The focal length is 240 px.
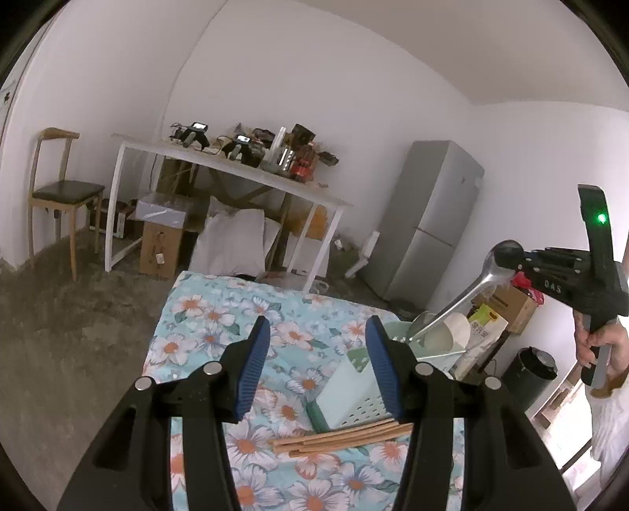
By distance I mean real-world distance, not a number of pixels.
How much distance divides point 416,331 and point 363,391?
0.365 ft

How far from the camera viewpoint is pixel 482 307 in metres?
1.409

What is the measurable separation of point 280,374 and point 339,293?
1714mm

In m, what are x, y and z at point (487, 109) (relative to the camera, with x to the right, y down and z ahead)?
(2.180, -1.953, 1.972)

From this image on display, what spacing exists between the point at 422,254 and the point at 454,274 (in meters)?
0.503

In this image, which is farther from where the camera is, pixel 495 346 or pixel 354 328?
pixel 495 346

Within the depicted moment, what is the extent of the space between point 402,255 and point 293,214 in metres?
1.036

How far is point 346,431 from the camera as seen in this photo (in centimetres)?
24.1

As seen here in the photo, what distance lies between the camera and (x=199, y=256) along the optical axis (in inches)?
53.72

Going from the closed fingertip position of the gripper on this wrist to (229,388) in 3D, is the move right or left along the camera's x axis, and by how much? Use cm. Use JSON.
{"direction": "left", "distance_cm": 2.8}

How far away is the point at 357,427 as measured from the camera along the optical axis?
0.253 m

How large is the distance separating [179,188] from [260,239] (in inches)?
32.00

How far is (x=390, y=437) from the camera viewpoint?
253mm

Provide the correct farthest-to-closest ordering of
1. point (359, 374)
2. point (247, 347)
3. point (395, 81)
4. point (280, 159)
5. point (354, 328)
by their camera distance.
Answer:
point (395, 81)
point (280, 159)
point (354, 328)
point (359, 374)
point (247, 347)

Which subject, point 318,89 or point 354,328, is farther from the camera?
point 318,89

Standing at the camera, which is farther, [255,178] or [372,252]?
[372,252]

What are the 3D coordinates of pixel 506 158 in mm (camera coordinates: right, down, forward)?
(2005, -1110, 1742)

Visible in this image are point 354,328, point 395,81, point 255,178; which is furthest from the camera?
point 395,81

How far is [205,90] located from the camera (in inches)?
67.37

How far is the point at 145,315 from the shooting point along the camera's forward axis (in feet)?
2.989

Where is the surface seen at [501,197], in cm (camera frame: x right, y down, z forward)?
(184.8, -67.0, 179.4)

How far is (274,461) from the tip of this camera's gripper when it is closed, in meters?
0.181

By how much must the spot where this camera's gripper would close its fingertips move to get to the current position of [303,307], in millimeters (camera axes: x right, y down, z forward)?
(-22, 54, 361)

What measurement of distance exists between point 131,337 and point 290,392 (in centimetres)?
88.4

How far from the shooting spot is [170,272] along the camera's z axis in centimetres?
122.1

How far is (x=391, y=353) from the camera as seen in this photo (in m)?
0.089

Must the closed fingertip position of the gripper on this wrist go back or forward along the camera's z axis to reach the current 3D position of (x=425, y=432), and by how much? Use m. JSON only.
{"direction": "back", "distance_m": 0.082}
